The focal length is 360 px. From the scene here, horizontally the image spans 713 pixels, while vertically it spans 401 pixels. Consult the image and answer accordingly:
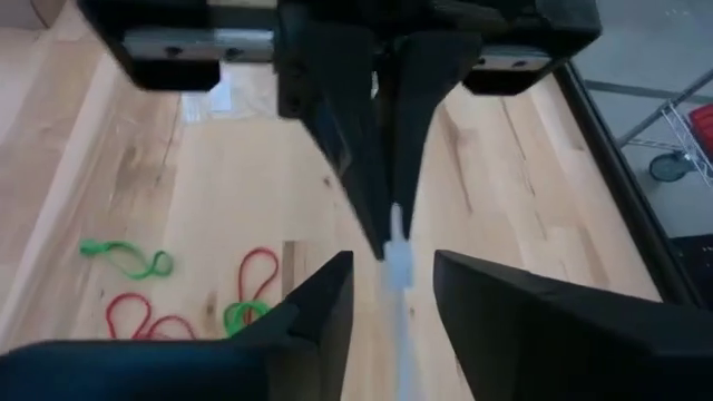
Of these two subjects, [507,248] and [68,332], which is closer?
[68,332]

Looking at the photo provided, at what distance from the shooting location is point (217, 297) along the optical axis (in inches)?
10.33

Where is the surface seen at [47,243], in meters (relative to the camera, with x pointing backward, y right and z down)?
(-0.256, -0.223, 0.029)

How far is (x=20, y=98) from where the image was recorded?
308mm

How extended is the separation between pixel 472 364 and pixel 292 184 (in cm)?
26.0

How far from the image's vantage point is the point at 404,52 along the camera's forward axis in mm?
122

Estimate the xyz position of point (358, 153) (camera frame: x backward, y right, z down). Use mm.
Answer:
(-121, 0, -17)

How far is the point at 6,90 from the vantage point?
0.309 meters

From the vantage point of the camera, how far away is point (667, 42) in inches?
87.22

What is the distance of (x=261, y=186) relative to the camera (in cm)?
31.4

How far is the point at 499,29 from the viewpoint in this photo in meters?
0.141

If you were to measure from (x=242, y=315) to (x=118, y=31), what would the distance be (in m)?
0.198

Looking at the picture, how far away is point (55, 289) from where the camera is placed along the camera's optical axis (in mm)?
244

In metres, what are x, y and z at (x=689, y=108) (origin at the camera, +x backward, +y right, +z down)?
(-1.104, 1.017, -0.290)

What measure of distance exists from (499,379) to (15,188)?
353 mm

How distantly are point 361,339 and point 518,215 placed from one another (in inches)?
7.94

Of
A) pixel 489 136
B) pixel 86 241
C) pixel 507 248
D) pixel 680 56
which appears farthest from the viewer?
pixel 680 56

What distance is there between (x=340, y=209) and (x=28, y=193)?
24.0 centimetres

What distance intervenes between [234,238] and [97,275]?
0.312 feet

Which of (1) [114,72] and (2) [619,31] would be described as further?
(2) [619,31]

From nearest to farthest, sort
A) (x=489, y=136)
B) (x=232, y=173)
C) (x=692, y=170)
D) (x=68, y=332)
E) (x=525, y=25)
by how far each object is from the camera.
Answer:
(x=525, y=25)
(x=68, y=332)
(x=232, y=173)
(x=489, y=136)
(x=692, y=170)

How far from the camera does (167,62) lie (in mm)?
147

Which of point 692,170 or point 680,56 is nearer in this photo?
point 692,170
